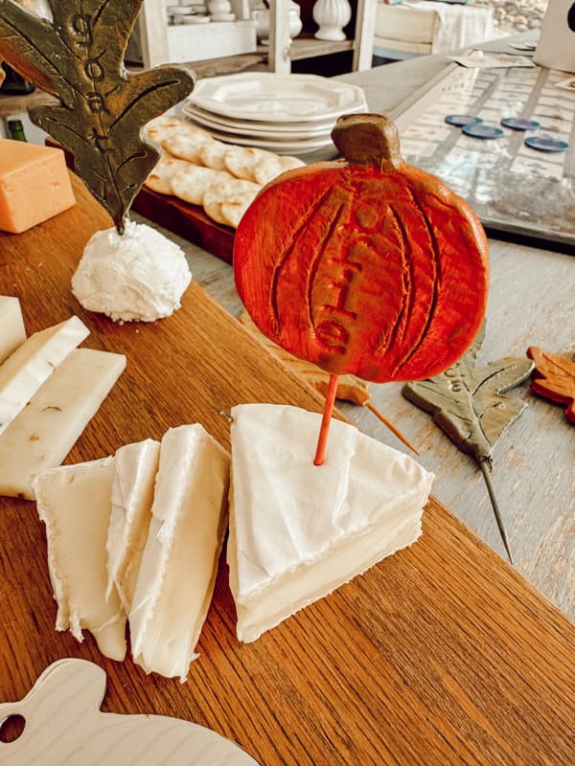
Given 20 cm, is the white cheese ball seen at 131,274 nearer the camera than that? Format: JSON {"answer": false}
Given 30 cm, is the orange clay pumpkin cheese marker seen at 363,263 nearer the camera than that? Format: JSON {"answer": true}
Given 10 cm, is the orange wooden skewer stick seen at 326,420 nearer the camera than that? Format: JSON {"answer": false}
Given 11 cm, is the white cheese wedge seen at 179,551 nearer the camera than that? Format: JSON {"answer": false}
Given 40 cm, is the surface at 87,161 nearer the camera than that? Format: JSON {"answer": true}
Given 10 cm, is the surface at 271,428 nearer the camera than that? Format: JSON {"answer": false}
